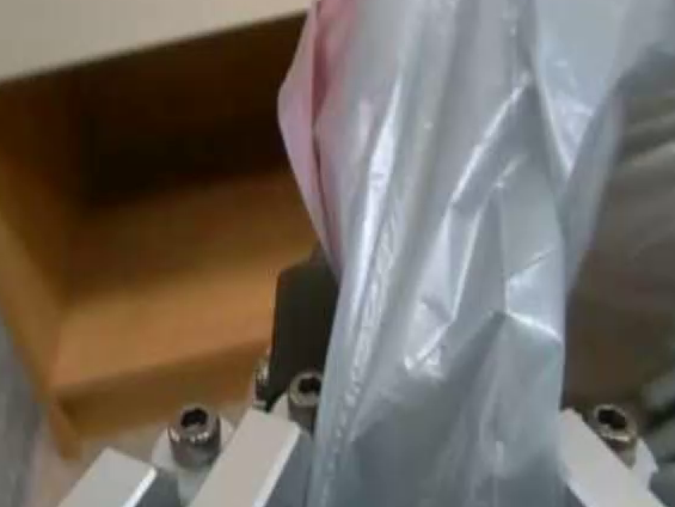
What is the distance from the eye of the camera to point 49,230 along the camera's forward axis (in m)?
0.507

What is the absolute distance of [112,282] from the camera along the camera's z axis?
0.539 metres

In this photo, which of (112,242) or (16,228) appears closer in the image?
(16,228)

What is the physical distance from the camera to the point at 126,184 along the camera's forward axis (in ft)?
2.074

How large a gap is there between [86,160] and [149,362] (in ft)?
0.805

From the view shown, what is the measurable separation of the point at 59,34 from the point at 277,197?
29.6 cm

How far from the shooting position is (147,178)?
0.639 metres

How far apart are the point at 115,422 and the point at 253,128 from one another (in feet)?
0.989

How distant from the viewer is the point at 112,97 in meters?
0.663

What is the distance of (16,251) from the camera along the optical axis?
0.439m

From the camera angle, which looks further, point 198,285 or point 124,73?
point 124,73

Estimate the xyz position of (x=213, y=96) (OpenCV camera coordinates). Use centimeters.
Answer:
(-14.9, -14.1, 69.0)

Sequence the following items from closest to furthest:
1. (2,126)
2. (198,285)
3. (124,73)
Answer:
1. (2,126)
2. (198,285)
3. (124,73)

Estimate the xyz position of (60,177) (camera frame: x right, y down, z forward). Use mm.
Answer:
(-267, -55, 548)

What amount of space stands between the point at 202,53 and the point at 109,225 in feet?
0.606

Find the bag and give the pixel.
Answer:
(478, 169)

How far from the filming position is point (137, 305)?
20.49 inches

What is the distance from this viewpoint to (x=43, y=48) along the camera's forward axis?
0.333 meters
